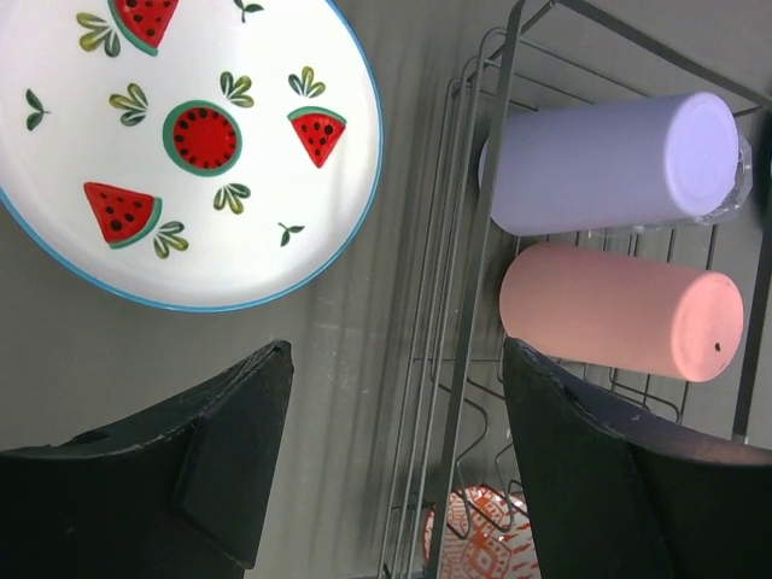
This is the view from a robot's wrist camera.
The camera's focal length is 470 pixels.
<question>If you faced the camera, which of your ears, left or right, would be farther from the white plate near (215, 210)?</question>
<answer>left</answer>
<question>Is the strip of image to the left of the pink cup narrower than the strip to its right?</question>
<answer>no</answer>
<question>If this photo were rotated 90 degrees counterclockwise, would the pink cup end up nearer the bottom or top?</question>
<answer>top</answer>
